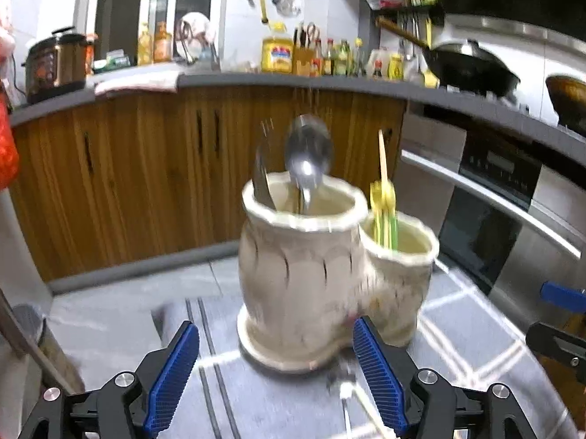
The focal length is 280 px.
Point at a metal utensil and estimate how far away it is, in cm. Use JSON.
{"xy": [307, 148], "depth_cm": 19.0}
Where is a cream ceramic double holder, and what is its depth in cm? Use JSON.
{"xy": [312, 272], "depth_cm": 16.9}
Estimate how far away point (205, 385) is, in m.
0.220
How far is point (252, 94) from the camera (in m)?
0.875
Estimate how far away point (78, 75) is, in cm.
66.6
